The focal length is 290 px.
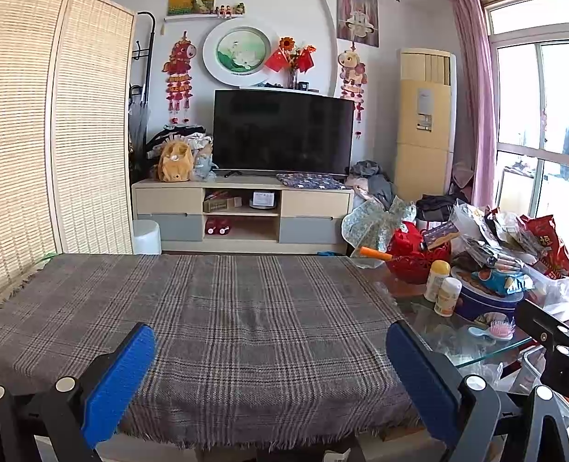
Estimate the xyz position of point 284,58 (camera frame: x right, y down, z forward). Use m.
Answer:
(0.017, -1.366, 1.953)

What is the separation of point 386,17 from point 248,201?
2142 millimetres

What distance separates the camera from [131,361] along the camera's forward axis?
8.8 centimetres

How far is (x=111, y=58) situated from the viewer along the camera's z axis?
37.32 inches

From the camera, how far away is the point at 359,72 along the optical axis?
6.932ft

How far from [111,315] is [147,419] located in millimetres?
247

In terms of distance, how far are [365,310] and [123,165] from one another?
123.7 cm

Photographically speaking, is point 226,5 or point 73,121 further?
point 226,5

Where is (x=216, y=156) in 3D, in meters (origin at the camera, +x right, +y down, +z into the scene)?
(-0.507, -0.564, 2.055)

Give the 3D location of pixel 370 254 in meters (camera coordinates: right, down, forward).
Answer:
(0.237, 0.062, 0.755)

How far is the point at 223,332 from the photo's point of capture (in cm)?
49.3

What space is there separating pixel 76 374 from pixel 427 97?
7.792 ft

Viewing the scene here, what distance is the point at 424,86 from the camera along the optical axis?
1.766 meters

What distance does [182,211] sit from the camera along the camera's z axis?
5.749 feet

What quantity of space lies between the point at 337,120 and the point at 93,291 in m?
2.033

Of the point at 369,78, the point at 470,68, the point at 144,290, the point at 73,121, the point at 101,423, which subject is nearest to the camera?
the point at 101,423

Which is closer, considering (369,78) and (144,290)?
(144,290)

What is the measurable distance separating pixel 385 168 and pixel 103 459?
2.598 m

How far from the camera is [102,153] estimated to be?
1.053 metres

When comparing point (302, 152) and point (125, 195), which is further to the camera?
point (302, 152)

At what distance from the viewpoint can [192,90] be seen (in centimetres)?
200.0

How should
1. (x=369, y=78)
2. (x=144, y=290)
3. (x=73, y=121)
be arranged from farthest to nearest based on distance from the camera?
(x=369, y=78)
(x=73, y=121)
(x=144, y=290)

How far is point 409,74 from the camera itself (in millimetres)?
1803
